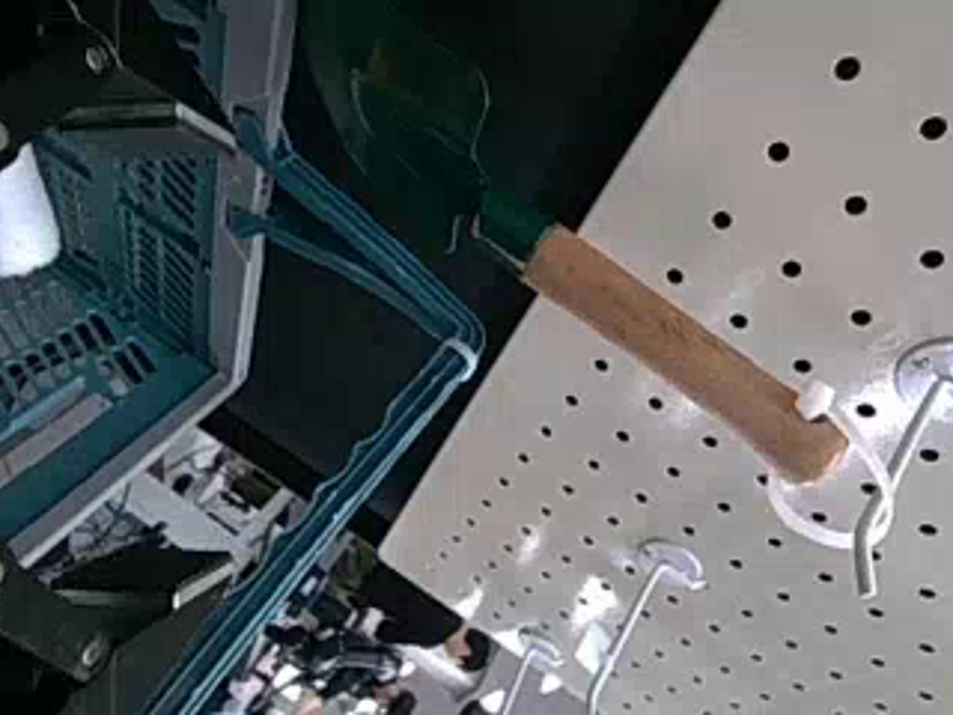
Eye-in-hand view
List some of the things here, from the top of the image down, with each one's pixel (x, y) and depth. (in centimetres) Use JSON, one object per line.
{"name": "wooden handle tool", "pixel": [564, 269], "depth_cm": 16.4}
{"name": "white metal hook", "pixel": [668, 561], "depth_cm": 33.8}
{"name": "white metal hook", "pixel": [540, 647], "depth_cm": 46.9}

